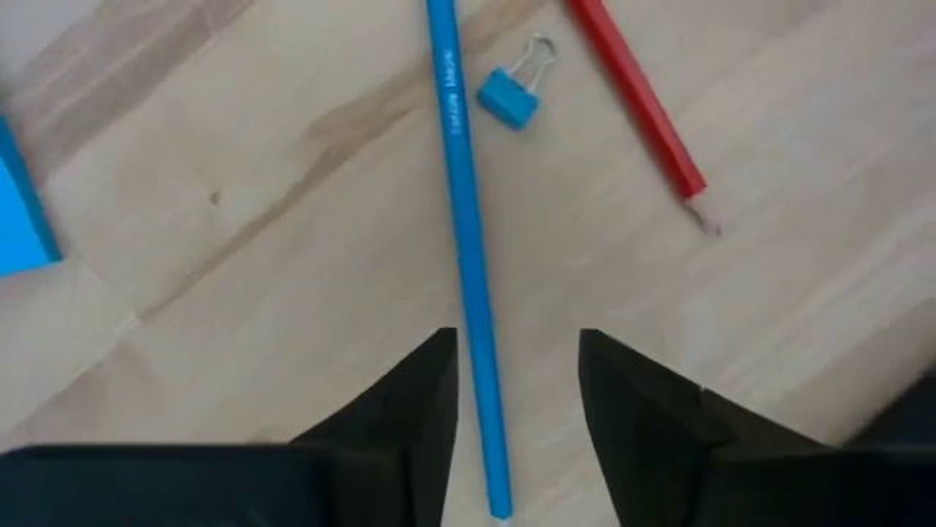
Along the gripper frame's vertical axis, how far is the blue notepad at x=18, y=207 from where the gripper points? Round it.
3 centimetres up.
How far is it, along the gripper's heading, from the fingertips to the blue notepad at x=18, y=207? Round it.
3 centimetres.
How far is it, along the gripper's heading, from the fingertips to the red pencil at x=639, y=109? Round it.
4 centimetres.
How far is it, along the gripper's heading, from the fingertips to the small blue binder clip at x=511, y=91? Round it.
4 centimetres.
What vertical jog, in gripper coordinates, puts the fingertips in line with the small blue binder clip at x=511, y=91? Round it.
5 centimetres up.
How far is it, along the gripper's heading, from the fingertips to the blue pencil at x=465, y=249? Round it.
3 centimetres.
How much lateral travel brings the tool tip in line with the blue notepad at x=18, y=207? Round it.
13 centimetres left.
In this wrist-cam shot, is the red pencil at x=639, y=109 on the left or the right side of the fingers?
Right.
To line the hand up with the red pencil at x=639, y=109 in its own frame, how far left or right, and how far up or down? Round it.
4 centimetres right, 5 centimetres up.
